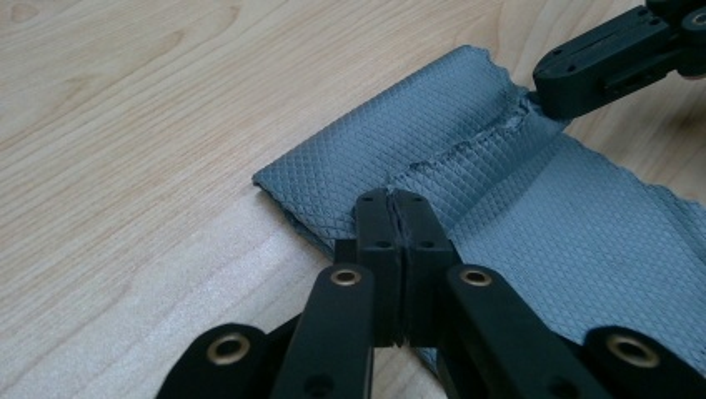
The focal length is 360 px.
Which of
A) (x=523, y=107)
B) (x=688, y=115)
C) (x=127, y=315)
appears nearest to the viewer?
(x=127, y=315)

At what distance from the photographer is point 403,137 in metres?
0.130

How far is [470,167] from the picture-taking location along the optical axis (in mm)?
115

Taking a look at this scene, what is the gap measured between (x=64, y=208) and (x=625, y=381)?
16.0 cm

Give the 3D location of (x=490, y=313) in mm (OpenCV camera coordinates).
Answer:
(23, 19, 60)

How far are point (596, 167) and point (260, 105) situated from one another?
147mm

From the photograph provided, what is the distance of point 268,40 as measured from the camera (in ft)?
0.594

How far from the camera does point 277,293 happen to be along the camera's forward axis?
0.118 metres

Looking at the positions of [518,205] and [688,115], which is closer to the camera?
[518,205]

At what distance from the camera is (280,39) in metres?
0.182

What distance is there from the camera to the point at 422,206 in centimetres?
9.3

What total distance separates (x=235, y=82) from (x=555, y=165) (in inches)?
5.68

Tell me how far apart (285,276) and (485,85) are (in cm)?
11.8

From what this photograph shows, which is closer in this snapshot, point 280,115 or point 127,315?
point 127,315

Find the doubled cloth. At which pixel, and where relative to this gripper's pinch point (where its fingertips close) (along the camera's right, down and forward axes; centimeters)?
(540, 216), offset (5.9, -0.1, 1.8)

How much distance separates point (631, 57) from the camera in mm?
122

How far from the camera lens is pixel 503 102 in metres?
0.156

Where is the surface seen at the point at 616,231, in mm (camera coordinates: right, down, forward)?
(96, 12, 130)
